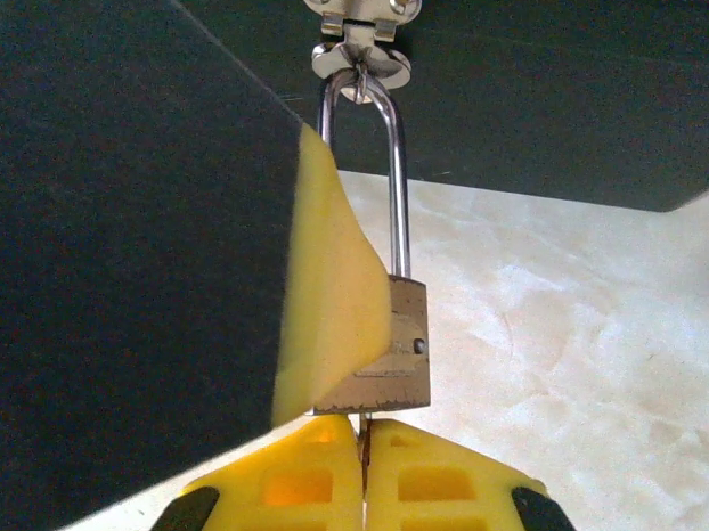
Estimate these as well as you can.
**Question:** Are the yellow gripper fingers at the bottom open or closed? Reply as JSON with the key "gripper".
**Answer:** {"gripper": "closed"}

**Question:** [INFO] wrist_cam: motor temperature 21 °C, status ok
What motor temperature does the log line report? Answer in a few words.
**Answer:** 21 °C

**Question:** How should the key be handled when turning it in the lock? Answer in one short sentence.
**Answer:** Hold it firmly and turn it gently so it doesn't bend or snap.

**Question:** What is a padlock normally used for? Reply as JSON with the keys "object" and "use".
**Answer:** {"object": "padlock", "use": "keeping something fastened shut so only someone with the key can open it"}

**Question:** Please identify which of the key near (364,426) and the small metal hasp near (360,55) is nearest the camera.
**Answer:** key

